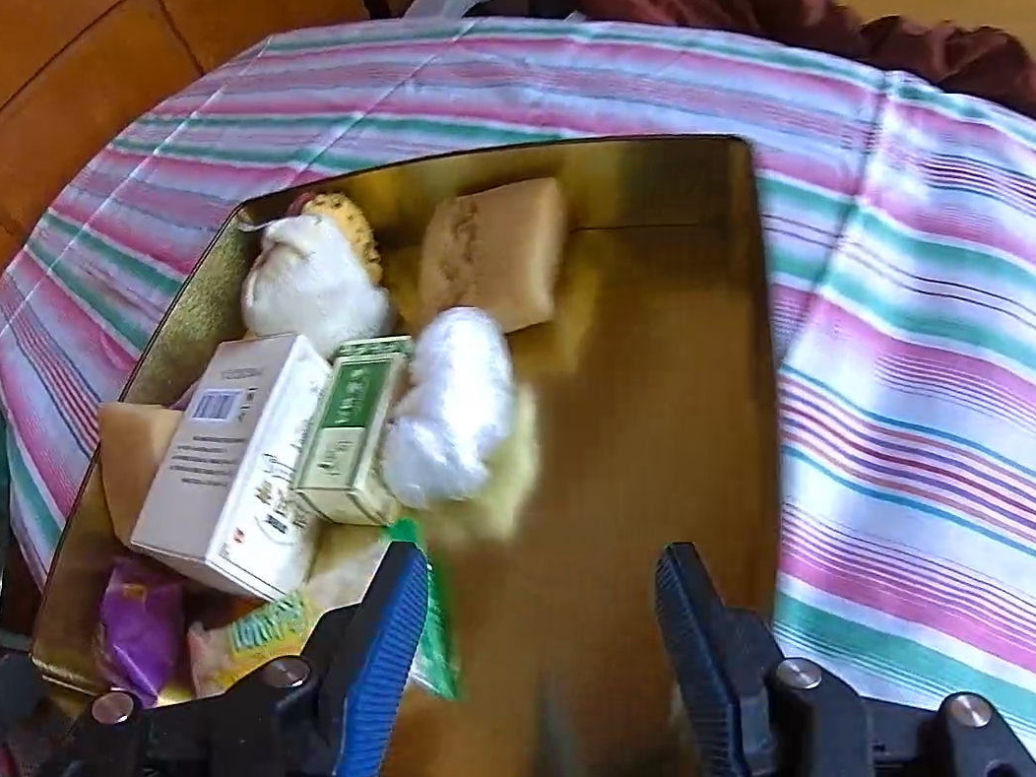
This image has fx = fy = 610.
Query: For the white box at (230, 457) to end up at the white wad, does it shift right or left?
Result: right
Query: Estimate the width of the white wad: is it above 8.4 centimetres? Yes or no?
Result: no
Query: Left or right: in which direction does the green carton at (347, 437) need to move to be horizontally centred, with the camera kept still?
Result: right
